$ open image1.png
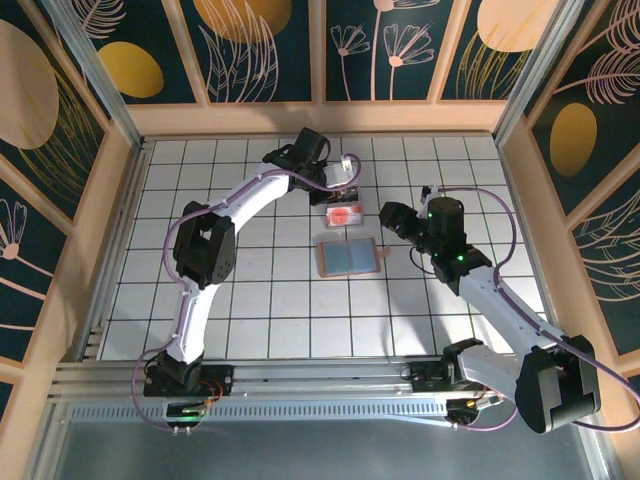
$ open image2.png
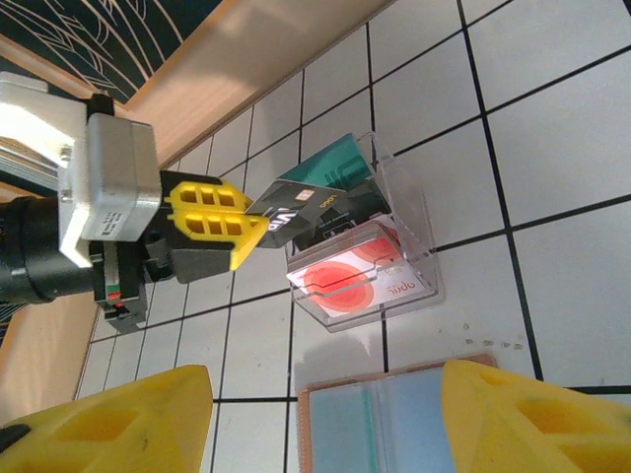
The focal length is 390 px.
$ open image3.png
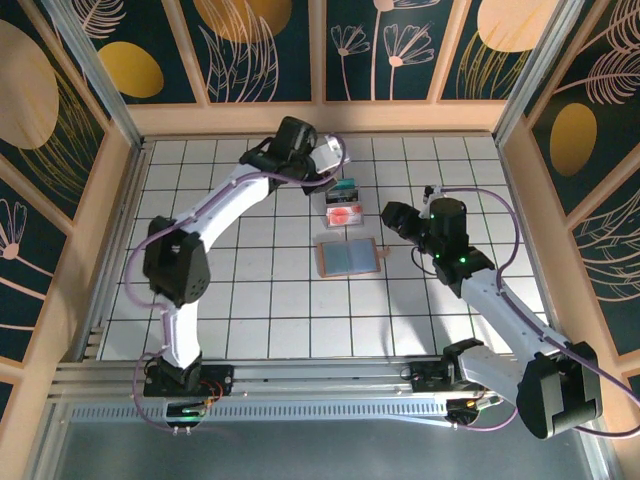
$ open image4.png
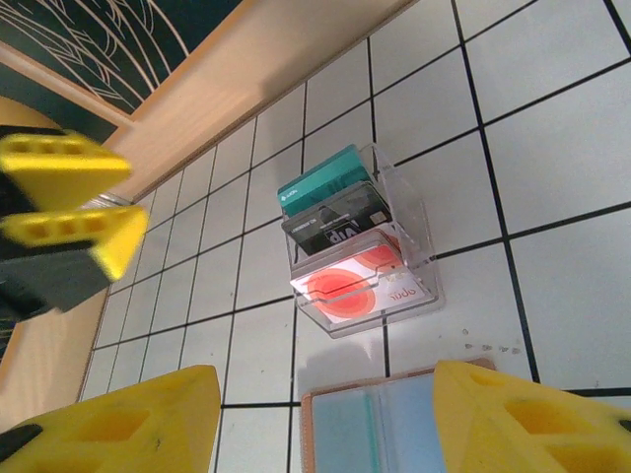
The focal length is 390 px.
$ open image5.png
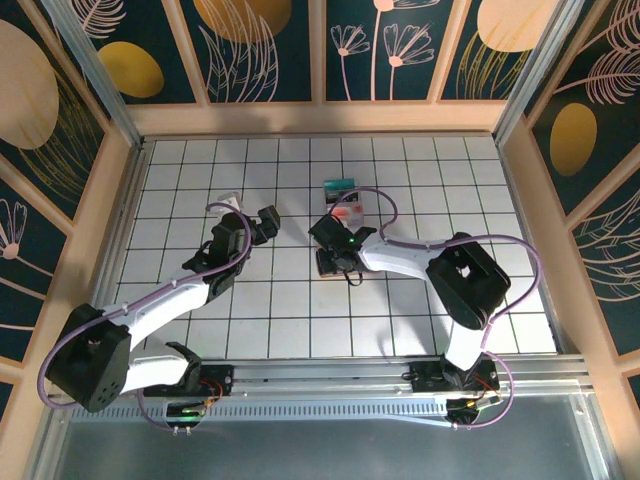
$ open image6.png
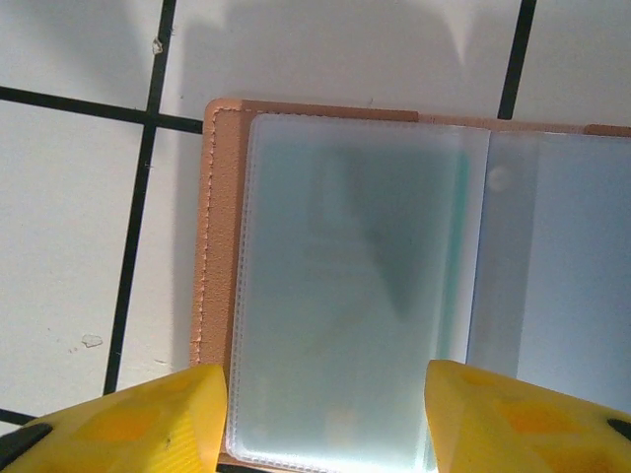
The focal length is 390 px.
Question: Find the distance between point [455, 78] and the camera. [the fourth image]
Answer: 34.4 centimetres

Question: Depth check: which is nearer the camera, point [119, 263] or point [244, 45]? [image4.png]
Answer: point [119, 263]

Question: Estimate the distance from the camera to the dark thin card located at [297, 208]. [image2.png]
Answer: 25.6 centimetres

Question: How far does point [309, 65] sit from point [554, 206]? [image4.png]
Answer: 39.5 centimetres

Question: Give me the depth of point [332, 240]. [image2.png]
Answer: 28.3 centimetres

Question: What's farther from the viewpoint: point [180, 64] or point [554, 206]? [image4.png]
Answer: point [180, 64]

